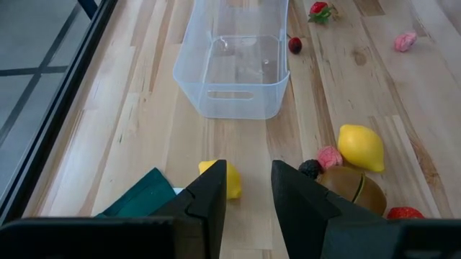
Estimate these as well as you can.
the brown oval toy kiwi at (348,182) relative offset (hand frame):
11 cm to the right, 7 cm down, 10 cm forward
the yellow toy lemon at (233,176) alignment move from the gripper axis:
1 cm to the left, 8 cm down
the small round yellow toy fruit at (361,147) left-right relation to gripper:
right
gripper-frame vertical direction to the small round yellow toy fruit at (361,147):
down
